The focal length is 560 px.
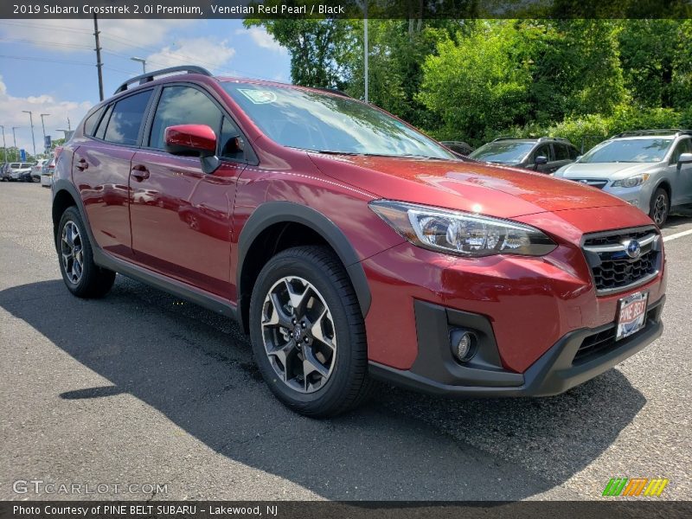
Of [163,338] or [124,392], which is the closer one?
[124,392]

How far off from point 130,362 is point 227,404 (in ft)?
2.95

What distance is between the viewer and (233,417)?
8.88ft

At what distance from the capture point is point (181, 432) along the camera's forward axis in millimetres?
2568

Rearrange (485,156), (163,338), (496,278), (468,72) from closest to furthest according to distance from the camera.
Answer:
(496,278)
(163,338)
(485,156)
(468,72)

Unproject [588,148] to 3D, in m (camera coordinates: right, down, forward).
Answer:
(8.09, -3.71, 18.56)

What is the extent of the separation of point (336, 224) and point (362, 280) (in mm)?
290

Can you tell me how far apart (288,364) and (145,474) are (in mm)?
816

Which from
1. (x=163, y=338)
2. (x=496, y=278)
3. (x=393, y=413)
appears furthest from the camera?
(x=163, y=338)

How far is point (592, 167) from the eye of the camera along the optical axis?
897 centimetres

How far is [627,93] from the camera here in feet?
73.0

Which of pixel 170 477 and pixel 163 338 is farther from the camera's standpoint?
pixel 163 338

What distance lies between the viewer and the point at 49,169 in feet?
76.0

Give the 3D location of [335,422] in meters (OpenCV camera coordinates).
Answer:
(-0.05, 0.78, 2.65)

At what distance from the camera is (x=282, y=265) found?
2705mm

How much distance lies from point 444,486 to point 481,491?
0.14 metres

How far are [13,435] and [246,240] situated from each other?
139cm

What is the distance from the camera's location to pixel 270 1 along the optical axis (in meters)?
32.4

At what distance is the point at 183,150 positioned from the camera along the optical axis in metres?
3.17

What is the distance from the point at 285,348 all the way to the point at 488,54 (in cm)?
1915

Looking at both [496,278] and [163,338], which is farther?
[163,338]

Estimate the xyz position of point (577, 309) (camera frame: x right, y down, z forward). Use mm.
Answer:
(907, 195, 2182)

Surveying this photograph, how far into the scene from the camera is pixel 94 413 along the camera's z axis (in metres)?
2.73
